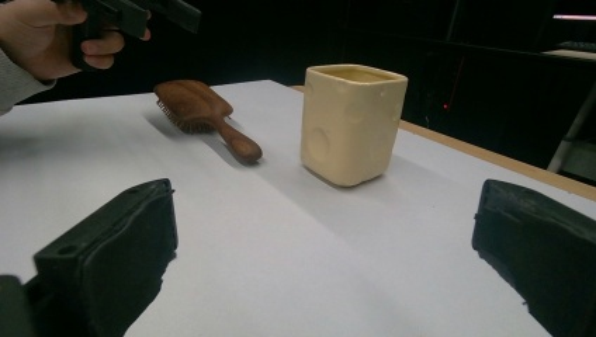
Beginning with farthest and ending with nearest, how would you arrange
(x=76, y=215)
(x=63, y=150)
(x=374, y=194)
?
(x=63, y=150) → (x=374, y=194) → (x=76, y=215)

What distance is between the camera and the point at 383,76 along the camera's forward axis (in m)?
0.32

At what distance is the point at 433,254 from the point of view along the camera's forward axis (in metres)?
0.24

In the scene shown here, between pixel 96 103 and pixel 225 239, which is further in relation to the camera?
pixel 96 103

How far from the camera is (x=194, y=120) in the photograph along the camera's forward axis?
1.308 ft

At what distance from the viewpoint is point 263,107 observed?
1.787 ft

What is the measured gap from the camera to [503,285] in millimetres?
214

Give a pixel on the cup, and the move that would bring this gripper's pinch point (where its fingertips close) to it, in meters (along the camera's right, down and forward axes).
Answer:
(352, 122), offset (0.041, -0.048, 0.165)

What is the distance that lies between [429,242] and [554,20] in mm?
1595

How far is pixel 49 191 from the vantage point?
0.927 feet

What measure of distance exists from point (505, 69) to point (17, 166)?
1.79 m

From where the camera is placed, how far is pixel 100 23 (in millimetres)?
325

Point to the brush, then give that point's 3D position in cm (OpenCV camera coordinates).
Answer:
(204,111), at (-12.3, -7.5, 40.3)

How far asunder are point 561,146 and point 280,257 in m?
1.59

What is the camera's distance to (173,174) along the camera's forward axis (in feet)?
1.06

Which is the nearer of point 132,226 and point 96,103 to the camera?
point 132,226

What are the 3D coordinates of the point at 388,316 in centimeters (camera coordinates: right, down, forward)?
(5.6, 9.2, 18.7)

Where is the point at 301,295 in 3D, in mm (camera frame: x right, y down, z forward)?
(3, 83, 198)

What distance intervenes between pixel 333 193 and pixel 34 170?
309mm
